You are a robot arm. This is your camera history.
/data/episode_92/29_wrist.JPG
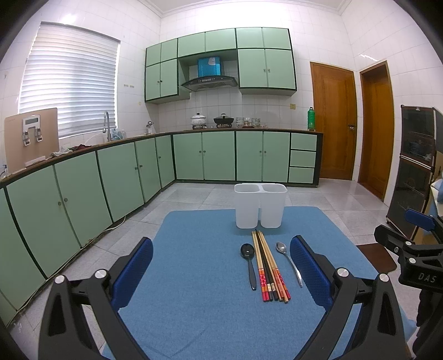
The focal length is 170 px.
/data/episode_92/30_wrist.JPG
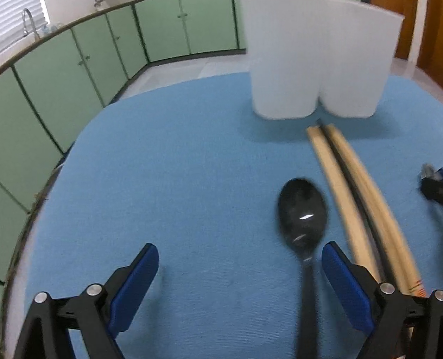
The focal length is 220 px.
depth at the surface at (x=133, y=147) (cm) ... 21
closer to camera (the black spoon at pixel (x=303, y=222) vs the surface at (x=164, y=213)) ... black spoon at pixel (x=303, y=222)
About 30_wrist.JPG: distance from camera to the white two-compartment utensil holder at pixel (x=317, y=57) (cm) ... 14
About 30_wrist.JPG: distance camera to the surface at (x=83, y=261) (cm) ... 14
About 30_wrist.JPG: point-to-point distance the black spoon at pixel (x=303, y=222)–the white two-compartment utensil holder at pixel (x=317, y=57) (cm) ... 13
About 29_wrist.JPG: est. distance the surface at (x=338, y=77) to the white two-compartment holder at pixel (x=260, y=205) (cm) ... 300
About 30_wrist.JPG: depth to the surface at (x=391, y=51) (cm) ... 12
